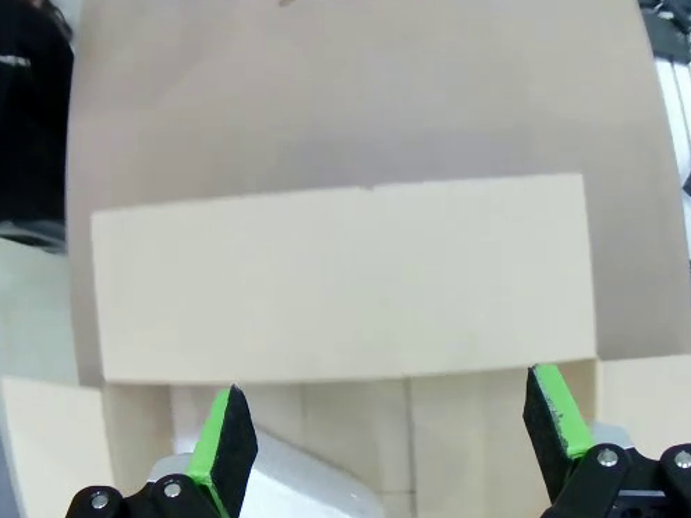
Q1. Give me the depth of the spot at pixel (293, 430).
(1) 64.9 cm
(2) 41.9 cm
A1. (2) 41.9 cm

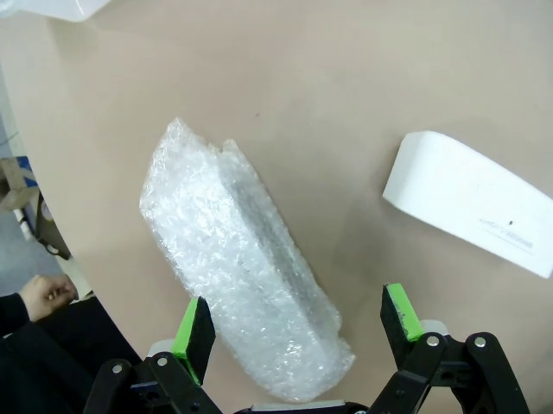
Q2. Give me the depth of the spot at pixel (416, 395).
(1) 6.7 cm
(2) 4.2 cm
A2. (1) 6.7 cm

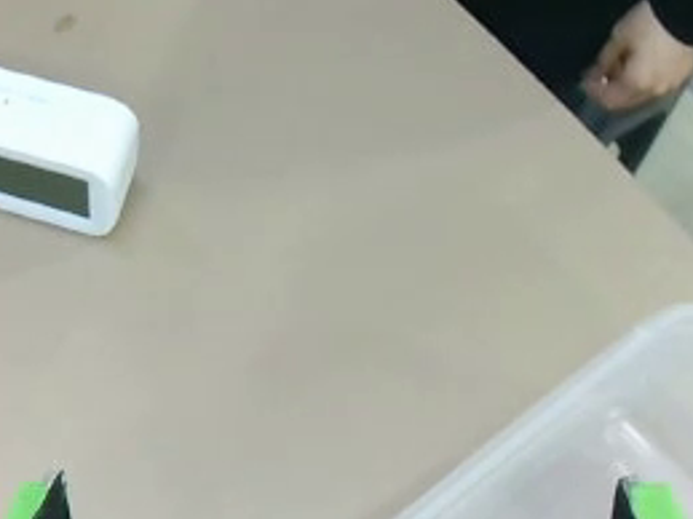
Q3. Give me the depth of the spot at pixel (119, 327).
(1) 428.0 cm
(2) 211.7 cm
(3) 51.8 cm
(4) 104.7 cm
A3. (3) 51.8 cm

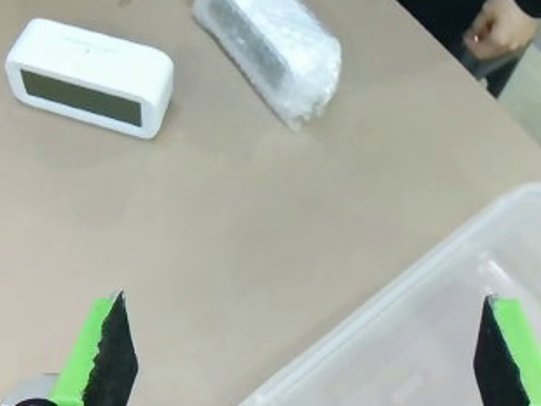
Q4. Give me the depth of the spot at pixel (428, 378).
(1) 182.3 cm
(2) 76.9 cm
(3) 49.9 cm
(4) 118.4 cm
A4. (3) 49.9 cm

